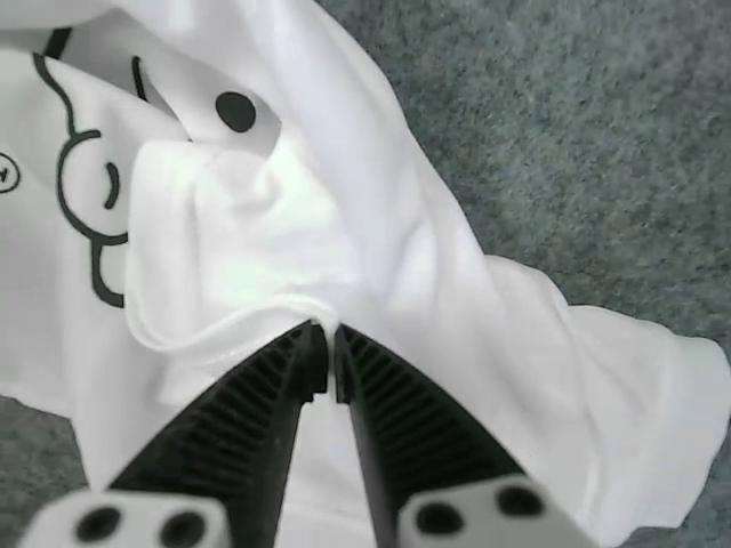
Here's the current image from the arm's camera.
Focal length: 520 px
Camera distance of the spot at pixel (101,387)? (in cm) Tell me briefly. Along the camera's viewing axis, the spot at pixel (101,387) is 16.1 cm out.
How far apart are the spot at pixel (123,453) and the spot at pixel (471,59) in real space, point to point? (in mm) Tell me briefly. From the spot at pixel (123,453) to the spot at pixel (471,59) it is 158 mm.
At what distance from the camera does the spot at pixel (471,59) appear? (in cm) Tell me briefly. In camera coordinates, the spot at pixel (471,59) has a depth of 14.3 cm.
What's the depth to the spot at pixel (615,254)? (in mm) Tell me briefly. The estimated depth of the spot at pixel (615,254) from the camera is 161 mm.
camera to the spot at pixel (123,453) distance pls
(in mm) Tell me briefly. The spot at pixel (123,453) appears at a camera distance of 166 mm.
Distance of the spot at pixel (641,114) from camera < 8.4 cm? Nope.
